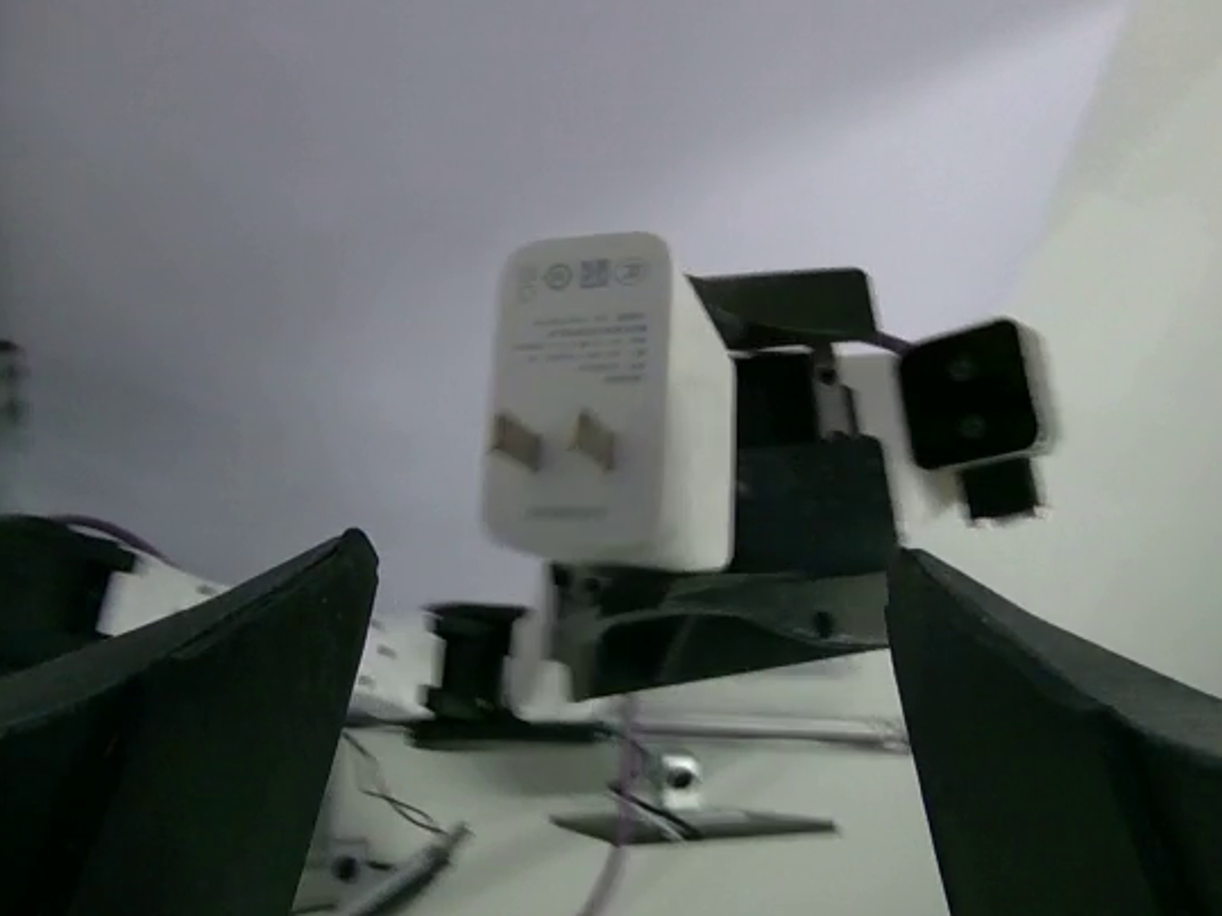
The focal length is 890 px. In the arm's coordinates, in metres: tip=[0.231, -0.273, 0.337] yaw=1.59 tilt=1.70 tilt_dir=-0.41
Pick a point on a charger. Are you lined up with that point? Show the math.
Charger: pixel (613, 386)
Where the gripper would land if lowered straight down: (628, 560)
Error right in the picture: about 0.004 m
Error up in the picture: about -0.028 m (as if seen from straight overhead; perspective puts the point's pixel above the landing spot)
Picture right, in the arm's axes = (cos(yaw), sin(yaw)) = (cos(1.59), sin(1.59)) = (-0.019, 1.000)
Picture up, in the arm's axes = (-sin(yaw), cos(yaw)) = (-1.000, -0.019)
Move = error right * picture right + error up * picture up = 0.004 * (-0.019, 1.000) + (-0.028) * (-1.000, -0.019) = (0.028, 0.005) m
New position = tip + move = (0.231, -0.273) + (0.028, 0.005) = (0.259, -0.268) m
Distance to move = sqrt(0.028^2 + 0.005^2) = 0.028 m
Lined up (within 0.02 m)? 0.028 >= 0.02, so no
